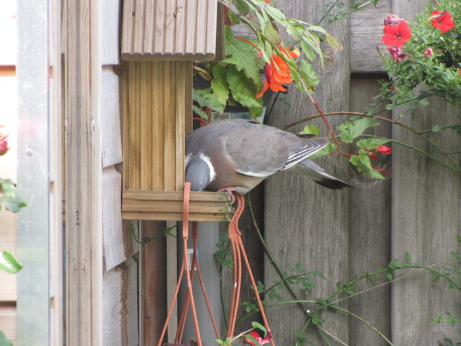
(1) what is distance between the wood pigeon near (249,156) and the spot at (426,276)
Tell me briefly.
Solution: 54 cm or so.
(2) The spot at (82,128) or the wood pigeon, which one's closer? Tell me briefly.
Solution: The spot at (82,128) is closest.
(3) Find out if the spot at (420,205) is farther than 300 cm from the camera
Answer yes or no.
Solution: No
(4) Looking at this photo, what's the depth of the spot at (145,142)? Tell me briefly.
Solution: The spot at (145,142) sits about 154 cm away.
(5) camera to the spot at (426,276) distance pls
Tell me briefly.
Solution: Maybe 185 cm.
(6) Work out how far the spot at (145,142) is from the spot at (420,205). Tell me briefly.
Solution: ~70 cm
